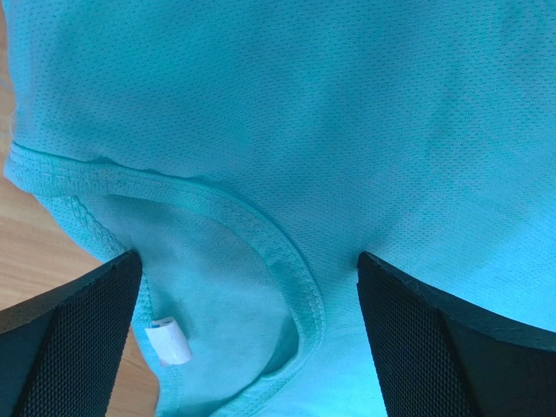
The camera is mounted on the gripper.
Please tell me whether the small white label near <168, 340> or the surface at <344, 25> is farther from the camera. the small white label near <168, 340>
From where this photo was taken, how far away is the surface at <33, 275>, in inches? roughly 6 inches
Report the point-to-point distance between the small white label near <168, 340> and the surface at <360, 47>. I need it in inches. roughly 5 inches
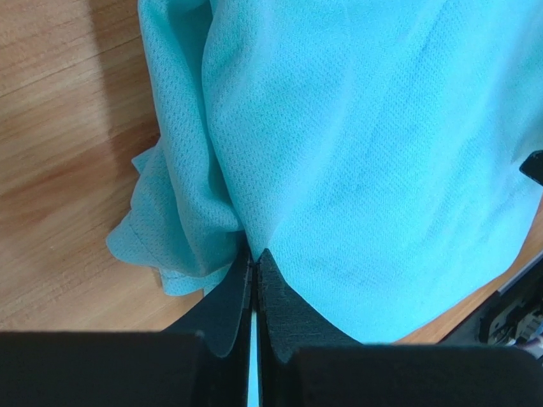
Please tell me whether the surface at <483, 251> or the surface at <373, 105> is farther from the camera. the surface at <483, 251>
From where this photo was taken, how far away is the mint cloth near <380, 115>, in inches? roughly 7 inches
Report the point-to-point distance between the mint cloth near <380, 115> and the surface at <388, 296>. I need it in inches. roughly 3 inches
